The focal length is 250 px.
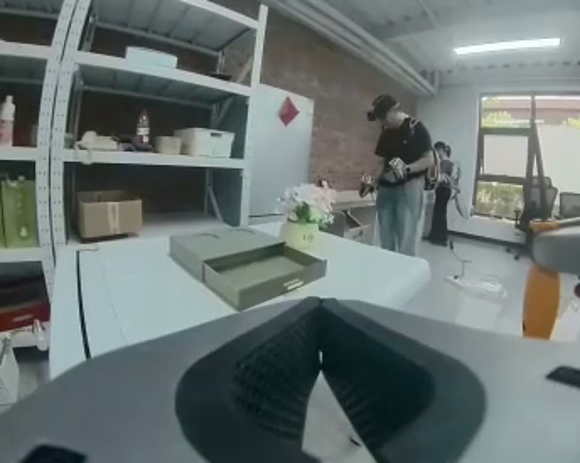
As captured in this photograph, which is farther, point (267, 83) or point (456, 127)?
point (456, 127)

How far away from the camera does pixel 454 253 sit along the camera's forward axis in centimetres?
312.3

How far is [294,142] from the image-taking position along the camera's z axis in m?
1.675

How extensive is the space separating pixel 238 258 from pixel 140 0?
4.775 feet

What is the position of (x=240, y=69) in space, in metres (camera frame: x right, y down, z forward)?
(-0.442, -1.329, 1.833)

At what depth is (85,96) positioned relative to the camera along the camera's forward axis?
1.223 meters

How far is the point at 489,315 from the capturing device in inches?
67.94

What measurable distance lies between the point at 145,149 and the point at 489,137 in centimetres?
488.0

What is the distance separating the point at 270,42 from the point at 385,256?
7.332ft

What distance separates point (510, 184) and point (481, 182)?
49.7cm

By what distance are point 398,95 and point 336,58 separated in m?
1.645

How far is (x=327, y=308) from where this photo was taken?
0.107 meters

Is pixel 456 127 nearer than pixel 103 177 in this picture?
No

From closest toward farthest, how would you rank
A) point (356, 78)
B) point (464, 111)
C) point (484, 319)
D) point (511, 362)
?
point (511, 362) → point (484, 319) → point (356, 78) → point (464, 111)

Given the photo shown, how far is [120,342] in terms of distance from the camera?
1.035 feet

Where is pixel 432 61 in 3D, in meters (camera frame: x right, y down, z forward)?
(2.296, -2.669, 3.113)

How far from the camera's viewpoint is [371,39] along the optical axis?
217.9 centimetres

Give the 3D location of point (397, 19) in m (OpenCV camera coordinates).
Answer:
(1.257, -2.475, 2.182)

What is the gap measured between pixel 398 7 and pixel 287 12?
1310mm

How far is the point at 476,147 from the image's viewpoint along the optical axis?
3.549 m

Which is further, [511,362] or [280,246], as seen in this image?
[280,246]

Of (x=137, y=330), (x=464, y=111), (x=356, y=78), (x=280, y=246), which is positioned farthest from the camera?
(x=464, y=111)

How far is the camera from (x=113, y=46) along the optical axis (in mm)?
1214
